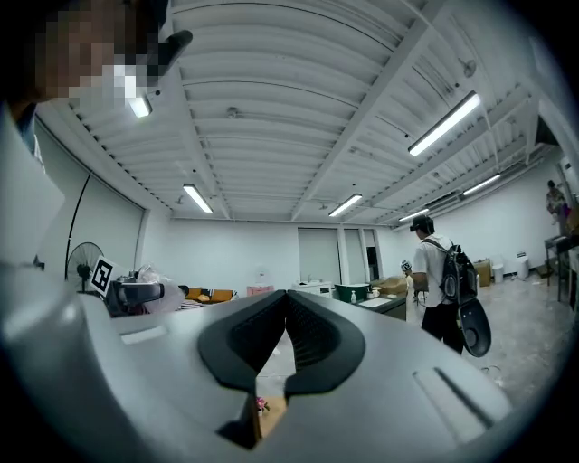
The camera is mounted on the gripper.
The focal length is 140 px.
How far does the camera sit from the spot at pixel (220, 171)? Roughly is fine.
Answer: 220cm.
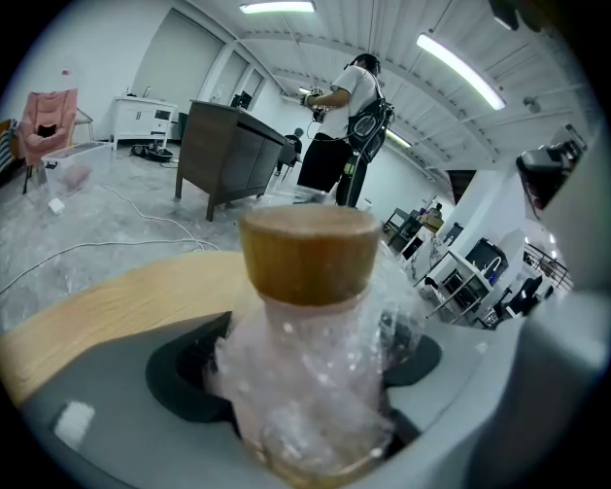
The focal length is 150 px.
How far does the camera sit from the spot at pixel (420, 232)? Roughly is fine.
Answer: 234cm.
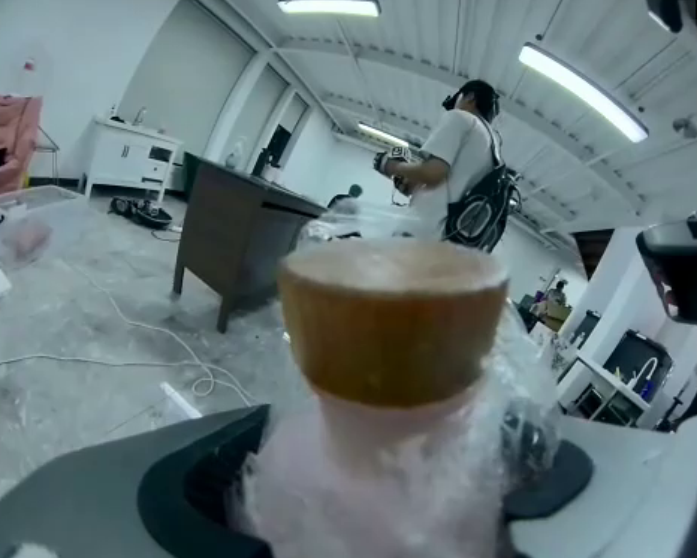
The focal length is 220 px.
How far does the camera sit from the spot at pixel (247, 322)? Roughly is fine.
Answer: 130cm.
